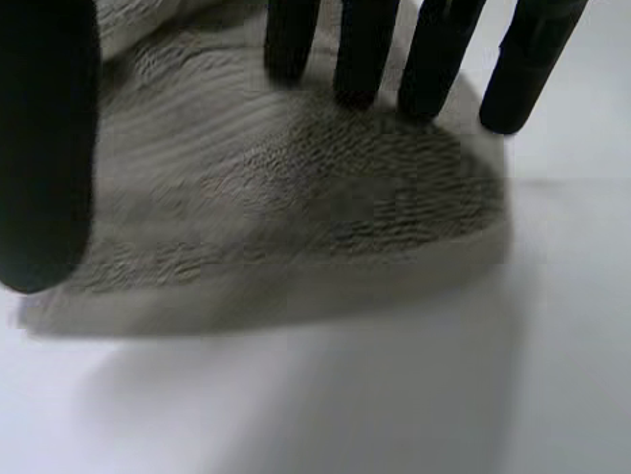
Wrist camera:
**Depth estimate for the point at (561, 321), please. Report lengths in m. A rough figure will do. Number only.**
0.18

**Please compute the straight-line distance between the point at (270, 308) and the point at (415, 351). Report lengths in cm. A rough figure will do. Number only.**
5

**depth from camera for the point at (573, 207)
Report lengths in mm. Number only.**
226

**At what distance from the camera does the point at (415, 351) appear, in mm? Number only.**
163

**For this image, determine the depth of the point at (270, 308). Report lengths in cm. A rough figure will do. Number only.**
17

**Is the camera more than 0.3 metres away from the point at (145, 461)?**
no

